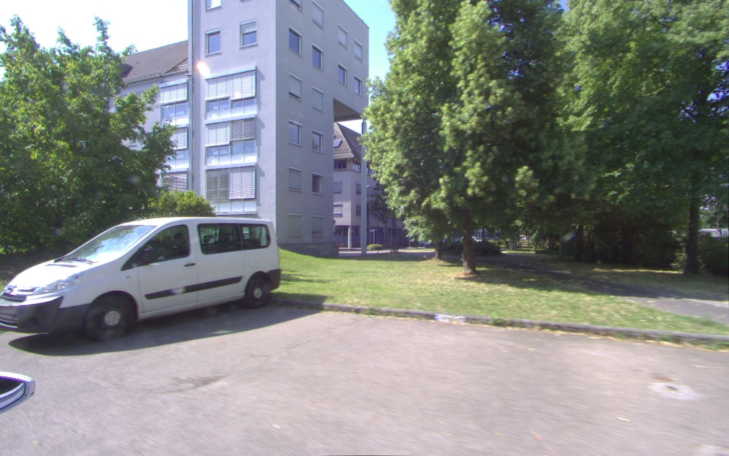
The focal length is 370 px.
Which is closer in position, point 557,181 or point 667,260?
point 557,181

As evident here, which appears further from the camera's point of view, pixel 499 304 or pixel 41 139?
pixel 41 139

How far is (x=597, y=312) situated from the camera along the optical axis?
7.21 m

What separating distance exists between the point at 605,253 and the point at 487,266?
28.2 feet

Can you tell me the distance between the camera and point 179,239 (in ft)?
22.9

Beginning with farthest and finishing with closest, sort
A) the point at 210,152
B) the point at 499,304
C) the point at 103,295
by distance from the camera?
the point at 210,152 > the point at 499,304 > the point at 103,295

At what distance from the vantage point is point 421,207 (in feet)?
40.3

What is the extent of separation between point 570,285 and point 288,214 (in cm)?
1803

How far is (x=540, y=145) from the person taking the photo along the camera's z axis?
1093 cm

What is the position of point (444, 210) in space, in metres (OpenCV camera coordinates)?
(2.39, -0.71, 11.18)

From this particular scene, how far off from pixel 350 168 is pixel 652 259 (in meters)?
40.1

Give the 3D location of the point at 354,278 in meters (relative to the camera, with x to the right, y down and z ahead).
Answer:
(-0.35, 1.47, 13.06)

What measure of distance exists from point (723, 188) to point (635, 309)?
21.8ft

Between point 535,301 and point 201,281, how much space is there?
7076 mm

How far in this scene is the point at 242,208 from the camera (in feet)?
83.1

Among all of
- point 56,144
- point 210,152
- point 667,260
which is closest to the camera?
point 56,144

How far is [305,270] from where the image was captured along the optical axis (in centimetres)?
1528

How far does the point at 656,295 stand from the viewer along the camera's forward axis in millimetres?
9774

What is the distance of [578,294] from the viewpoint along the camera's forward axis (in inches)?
383

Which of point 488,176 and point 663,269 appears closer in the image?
point 488,176

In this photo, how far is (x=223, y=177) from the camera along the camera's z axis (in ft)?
84.4

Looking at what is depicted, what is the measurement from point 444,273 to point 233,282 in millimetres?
9512

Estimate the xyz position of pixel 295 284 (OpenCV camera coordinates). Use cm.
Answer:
(-207, 142, 1120)
